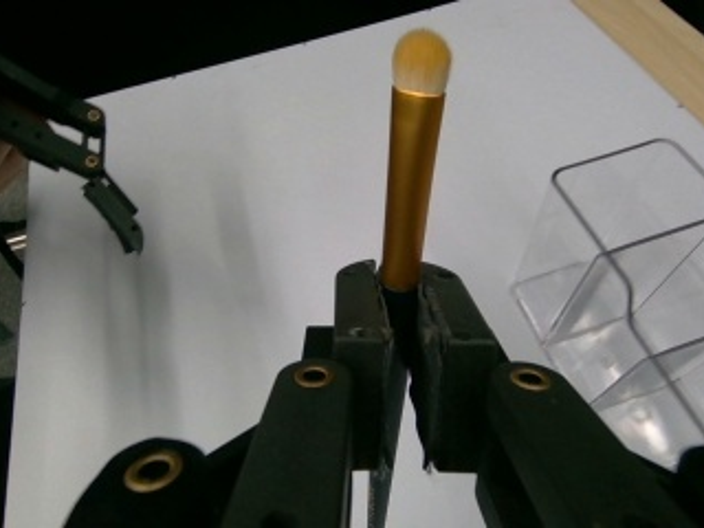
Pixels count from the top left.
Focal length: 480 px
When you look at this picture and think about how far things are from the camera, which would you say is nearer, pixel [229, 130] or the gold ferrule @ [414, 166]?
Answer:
Pretty sure it's the gold ferrule @ [414, 166].
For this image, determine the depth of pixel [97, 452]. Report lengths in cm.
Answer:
Estimated at 26.6 centimeters.
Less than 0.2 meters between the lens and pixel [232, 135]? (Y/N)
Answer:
N
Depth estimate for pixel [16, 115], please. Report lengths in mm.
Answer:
Around 214 millimeters.
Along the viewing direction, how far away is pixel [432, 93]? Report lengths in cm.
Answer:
Roughly 7.5 centimeters from the viewpoint.
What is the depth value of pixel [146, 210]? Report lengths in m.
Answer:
It's 0.357 meters away.
